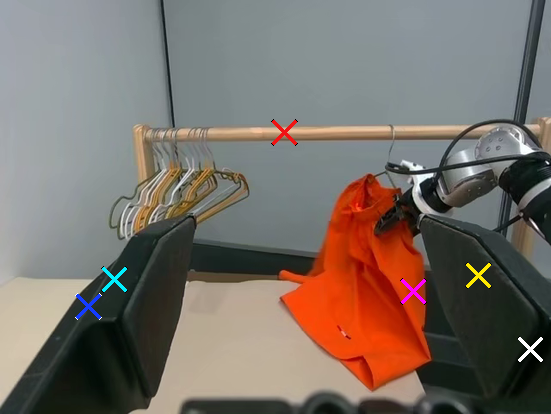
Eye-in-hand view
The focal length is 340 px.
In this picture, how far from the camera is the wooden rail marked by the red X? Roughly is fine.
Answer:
26 inches
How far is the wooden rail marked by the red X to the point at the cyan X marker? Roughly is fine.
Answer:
24 inches
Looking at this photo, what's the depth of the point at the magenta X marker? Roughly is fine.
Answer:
19 inches
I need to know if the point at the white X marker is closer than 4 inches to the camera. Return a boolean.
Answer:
true
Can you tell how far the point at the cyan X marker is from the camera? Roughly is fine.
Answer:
3 inches
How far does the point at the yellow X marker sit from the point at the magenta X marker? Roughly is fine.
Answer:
18 inches
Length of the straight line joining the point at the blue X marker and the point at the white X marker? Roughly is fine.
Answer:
3 inches
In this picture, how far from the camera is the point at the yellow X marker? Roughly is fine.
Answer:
3 inches
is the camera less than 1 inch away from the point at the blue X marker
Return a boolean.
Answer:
false
